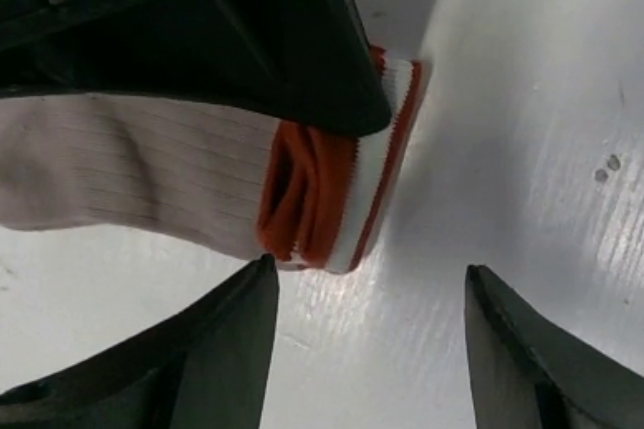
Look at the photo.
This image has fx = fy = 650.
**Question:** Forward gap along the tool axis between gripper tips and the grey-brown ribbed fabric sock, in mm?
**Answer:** 61 mm

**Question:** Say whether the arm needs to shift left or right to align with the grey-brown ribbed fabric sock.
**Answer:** left

